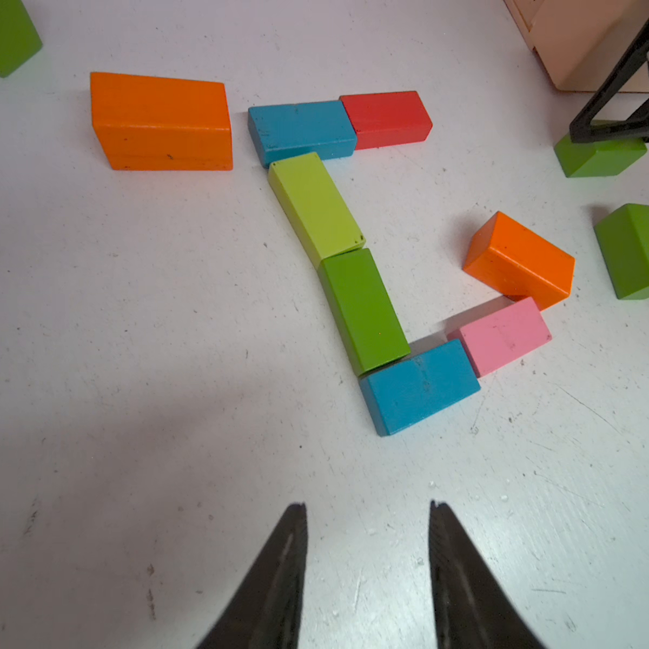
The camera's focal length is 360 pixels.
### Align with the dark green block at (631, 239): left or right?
Right

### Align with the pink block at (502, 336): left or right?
Right

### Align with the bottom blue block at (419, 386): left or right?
Right

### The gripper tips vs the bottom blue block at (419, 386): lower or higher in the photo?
Lower

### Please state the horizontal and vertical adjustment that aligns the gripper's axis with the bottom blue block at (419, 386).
Right by 1.1 inches and down by 1.0 inches

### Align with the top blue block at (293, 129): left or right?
Left

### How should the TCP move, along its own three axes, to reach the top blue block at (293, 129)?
Left by 1.6 inches, up by 3.3 inches and forward by 6.8 inches

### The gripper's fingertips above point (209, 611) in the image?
Yes

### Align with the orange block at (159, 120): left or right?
Left

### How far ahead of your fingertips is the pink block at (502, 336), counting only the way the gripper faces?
4.8 inches

